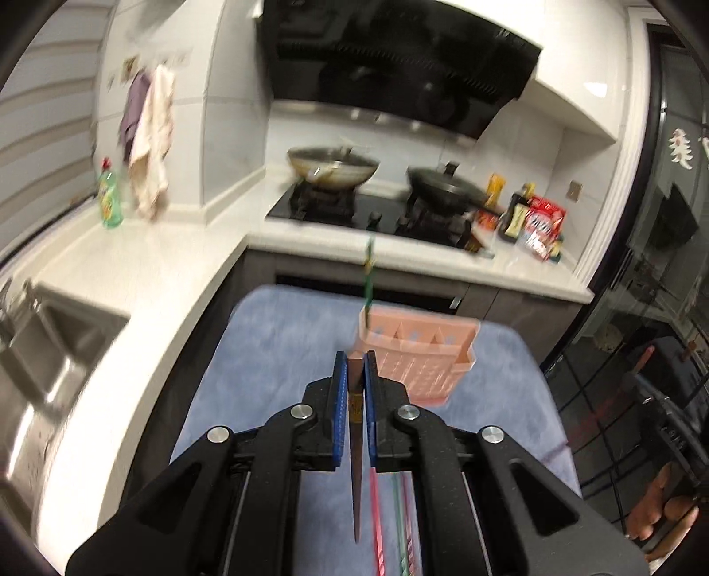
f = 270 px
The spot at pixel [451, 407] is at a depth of 43.0 cm.
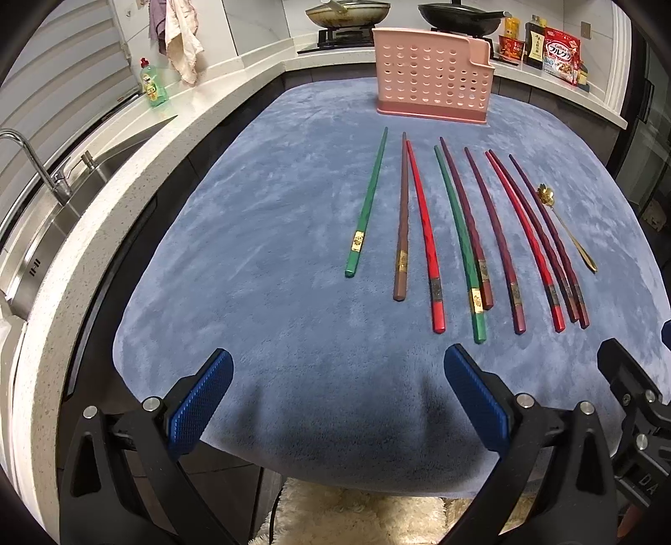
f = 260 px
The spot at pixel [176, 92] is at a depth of 64.3 cm.
